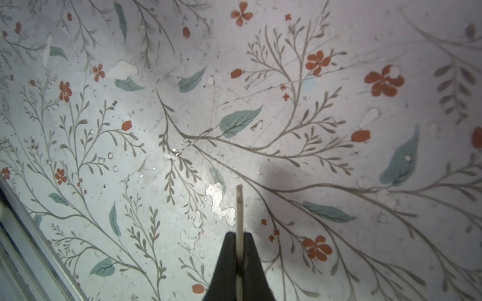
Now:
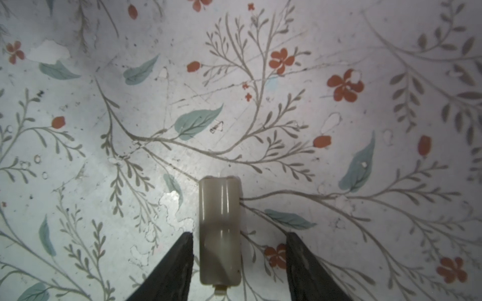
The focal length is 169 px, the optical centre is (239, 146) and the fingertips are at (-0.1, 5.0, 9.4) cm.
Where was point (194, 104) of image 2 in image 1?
[237, 105]
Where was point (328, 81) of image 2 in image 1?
[365, 78]
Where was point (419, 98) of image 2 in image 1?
[470, 89]
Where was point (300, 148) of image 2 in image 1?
[337, 143]
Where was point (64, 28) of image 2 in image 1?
[134, 51]
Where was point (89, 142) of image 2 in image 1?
[149, 141]
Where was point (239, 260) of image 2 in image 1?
[277, 250]
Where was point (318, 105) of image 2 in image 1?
[355, 101]
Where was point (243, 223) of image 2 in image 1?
[282, 214]
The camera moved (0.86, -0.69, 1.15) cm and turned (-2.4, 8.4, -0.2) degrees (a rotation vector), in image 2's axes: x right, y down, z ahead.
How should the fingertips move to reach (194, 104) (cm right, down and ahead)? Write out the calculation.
Same point in image 1: (237, 105)
Lens distortion: small
Corrected for the turn = (237, 105) rotated by (2.4, -8.4, 0.2) degrees = (212, 97)
Shift in x = 212 - 194 = 18 px
Pixels from centre = 212 - 239 = -27 px
Depth = (focal length * move right - pixels from centre * move ahead) / shift = (169 * 0.86 - (-27) * 1.15) / 18 = (145.34 - (-31.05)) / 18 = 176.39 / 18 = 9.8 cm
Right of the camera = (x - centre x) * depth / focal length = (194 - 239) * 9.8 / 169 = -2.6 cm
Down from the camera = (y - centre y) * depth / focal length = (104 - 146) * 9.8 / 169 = -2.4 cm
Offset = (right, down, depth) - fingertips = (-2.6, -2.4, 9.8) - (-0.1, 5.0, 9.4) = (-2.5, -7.4, 0.4) cm
If I closed now, would that point be between the fingertips? no
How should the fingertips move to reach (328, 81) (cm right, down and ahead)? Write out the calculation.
Same point in image 1: (365, 78)
Lens distortion: small
Corrected for the turn = (365, 78) rotated by (2.4, -8.4, 0.2) degrees = (332, 77)
Shift in x = 332 - 328 = 4 px, too small to triangulate
Depth by eye: about 9.0 cm
Right of the camera: about 4.8 cm
Down from the camera: about -3.2 cm
Offset = (right, down, depth) - fingertips = (4.8, -3.2, 9.0) - (-0.1, 5.0, 9.4) = (4.9, -8.2, -0.4) cm
If I closed now, would that point be between the fingertips? no
